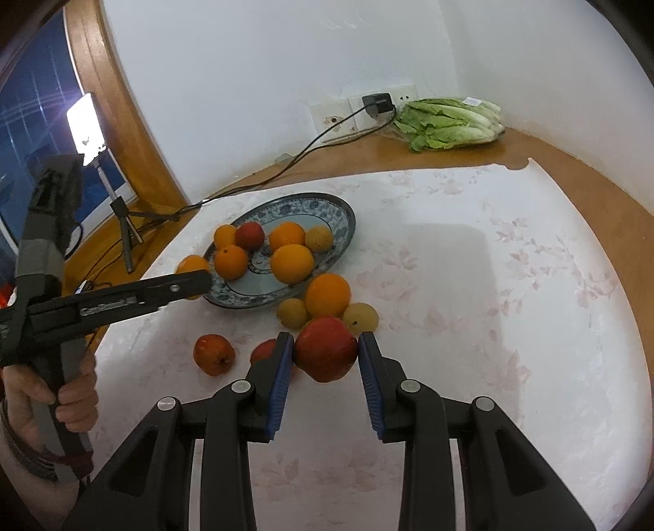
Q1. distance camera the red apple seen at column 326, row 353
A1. About 0.110 m

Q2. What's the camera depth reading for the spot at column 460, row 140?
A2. About 0.328 m

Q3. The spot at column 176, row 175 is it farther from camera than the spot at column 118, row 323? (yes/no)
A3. Yes

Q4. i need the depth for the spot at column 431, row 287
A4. About 0.182 m

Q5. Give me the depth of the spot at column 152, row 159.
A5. About 0.395 m

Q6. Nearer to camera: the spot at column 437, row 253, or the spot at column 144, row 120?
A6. The spot at column 437, row 253

